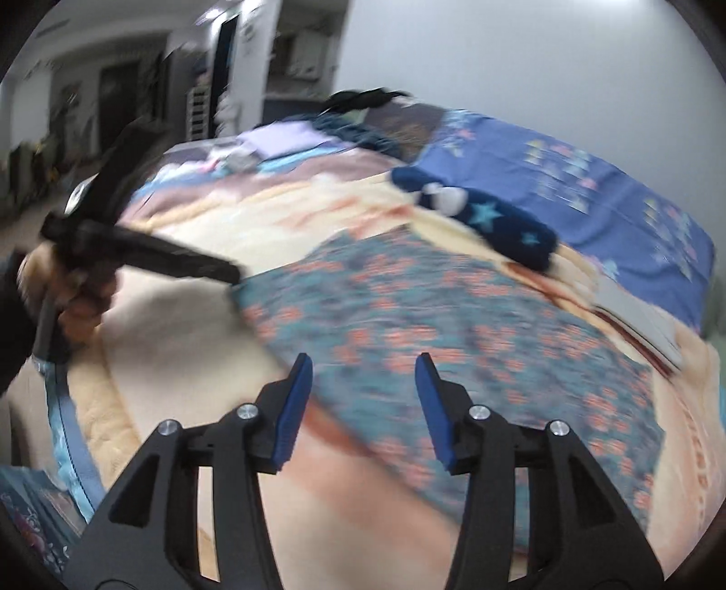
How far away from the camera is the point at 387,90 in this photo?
1.289 metres

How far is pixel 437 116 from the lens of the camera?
3.785ft

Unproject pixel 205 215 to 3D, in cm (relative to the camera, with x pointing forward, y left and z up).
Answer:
(42.9, 28.2, 13.4)

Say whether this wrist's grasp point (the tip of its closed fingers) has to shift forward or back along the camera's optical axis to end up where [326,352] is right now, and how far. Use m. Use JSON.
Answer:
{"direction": "forward", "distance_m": 0.096}

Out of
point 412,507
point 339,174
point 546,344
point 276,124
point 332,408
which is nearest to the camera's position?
point 412,507

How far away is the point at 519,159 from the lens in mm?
954

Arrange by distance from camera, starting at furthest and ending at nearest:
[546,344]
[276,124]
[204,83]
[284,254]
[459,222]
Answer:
[204,83] > [276,124] > [459,222] > [284,254] > [546,344]

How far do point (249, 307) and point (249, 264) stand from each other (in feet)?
0.276

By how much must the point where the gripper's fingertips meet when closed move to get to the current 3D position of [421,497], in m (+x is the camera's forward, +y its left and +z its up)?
(0.011, -0.035, -0.095)

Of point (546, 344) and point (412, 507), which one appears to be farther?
point (546, 344)

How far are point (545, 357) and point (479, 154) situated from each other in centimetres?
107.3

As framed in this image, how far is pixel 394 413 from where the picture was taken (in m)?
0.190

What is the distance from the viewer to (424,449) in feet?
0.552

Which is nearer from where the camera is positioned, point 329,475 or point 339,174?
point 329,475

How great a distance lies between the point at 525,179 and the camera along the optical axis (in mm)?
942

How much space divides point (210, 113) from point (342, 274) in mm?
4325

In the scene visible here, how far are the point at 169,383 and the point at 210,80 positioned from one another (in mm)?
4560

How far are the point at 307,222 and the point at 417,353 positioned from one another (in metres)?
0.278

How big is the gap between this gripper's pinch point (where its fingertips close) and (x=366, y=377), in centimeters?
8.8

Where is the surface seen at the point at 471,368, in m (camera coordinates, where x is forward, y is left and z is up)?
(0.228, -0.094, -0.068)

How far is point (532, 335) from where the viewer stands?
27.4cm

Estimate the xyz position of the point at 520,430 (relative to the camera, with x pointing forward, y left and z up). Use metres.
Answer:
(0.070, -0.049, -0.043)

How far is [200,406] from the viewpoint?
166mm

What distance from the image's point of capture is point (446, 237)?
0.457m

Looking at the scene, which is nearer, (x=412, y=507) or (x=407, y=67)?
(x=412, y=507)

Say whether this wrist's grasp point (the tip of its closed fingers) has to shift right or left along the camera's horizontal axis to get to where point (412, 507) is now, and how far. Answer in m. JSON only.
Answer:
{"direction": "right", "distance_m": 0.029}

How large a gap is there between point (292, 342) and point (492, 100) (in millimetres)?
1460
